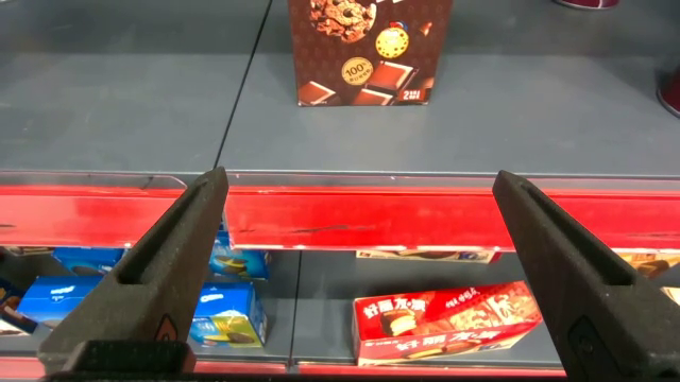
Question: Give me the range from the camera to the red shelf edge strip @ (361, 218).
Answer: 19.6 centimetres

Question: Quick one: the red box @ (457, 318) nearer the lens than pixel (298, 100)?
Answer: no

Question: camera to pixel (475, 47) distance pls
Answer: 28.1 centimetres

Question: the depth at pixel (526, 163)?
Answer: 20.0 centimetres

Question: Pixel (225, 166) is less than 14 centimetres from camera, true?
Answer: no

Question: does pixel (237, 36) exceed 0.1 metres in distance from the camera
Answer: yes

